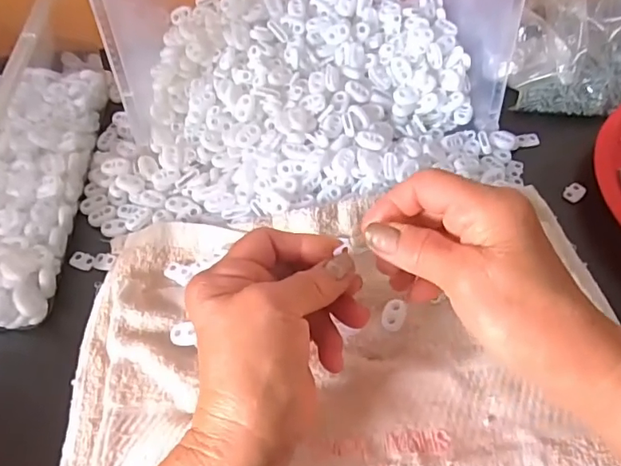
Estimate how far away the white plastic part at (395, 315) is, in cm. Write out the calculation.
Opposite edges: (394, 299), (394, 331)
Real span ≈ 2.2 cm
Span in pixels = 331 - 299 = 32 px
Focal length ≈ 520 px
Distance from the camera = focal length * real span / span in pixels = 520 * 2.2 / 32 = 35.8 cm
